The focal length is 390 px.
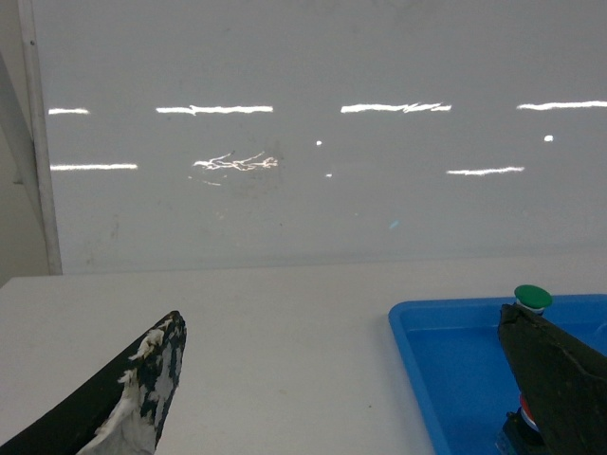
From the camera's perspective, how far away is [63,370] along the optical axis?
441mm

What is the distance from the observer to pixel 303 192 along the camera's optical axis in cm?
62.6

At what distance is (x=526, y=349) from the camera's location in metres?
0.090

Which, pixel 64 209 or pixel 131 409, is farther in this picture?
pixel 64 209

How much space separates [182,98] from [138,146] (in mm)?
101

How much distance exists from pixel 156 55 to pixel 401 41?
0.370 metres

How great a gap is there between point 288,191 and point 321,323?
23.0cm

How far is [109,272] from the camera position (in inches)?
24.91

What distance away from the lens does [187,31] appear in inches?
22.03

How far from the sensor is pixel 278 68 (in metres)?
0.579

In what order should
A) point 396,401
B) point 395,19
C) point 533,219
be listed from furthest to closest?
point 533,219 → point 395,19 → point 396,401

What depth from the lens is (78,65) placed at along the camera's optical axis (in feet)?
1.844

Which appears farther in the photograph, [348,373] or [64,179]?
[64,179]

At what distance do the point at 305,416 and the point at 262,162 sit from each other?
0.382 m

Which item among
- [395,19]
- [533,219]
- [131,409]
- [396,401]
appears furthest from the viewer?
[533,219]

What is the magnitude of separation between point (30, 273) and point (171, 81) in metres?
0.423

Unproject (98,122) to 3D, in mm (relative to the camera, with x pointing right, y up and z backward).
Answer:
(-328, 177, -580)

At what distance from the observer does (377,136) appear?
0.616 metres

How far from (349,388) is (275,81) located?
448 millimetres

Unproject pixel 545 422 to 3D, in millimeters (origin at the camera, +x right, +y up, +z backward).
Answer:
(53, -42, -87)

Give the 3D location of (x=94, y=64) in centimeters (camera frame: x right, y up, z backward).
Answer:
(-32.4, 25.8, -56.3)

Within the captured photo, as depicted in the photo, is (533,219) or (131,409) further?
(533,219)

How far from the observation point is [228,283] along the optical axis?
581 mm
